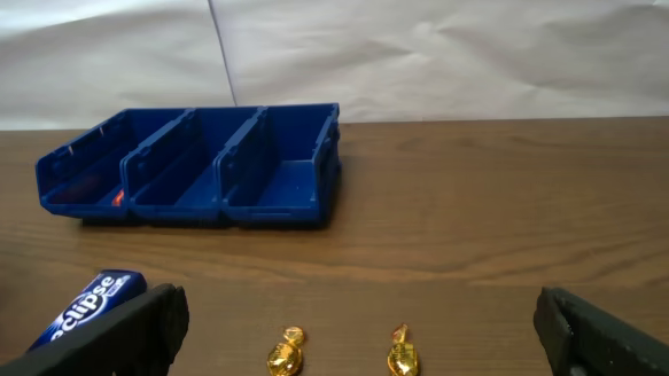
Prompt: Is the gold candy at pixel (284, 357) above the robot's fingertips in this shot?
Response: no

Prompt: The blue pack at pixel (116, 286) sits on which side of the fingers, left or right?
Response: left

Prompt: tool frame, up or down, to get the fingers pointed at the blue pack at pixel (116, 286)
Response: down

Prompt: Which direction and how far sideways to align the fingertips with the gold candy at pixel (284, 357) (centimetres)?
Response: left 5.7 cm

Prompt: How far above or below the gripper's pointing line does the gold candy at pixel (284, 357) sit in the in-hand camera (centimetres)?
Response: down 15.7 cm

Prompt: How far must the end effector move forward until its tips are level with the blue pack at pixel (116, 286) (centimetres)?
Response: about 14.4 cm

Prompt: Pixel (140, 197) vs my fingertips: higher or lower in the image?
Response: higher

